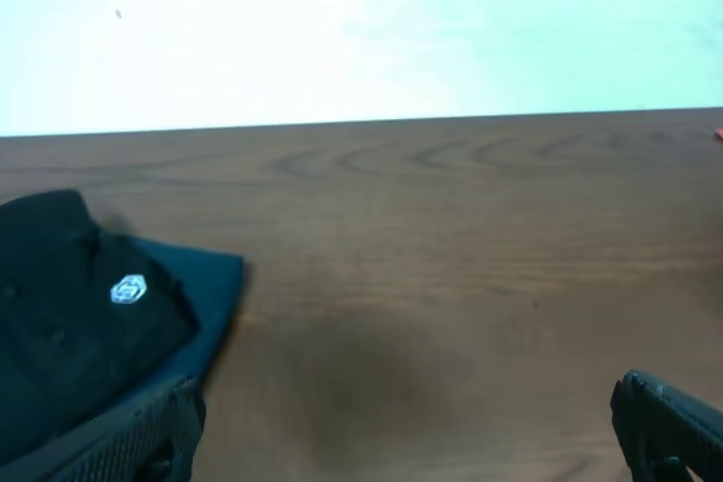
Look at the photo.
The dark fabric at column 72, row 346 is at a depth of 0.296 metres.
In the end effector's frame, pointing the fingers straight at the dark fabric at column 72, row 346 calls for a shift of 0.232 metres left and 0.123 metres down.
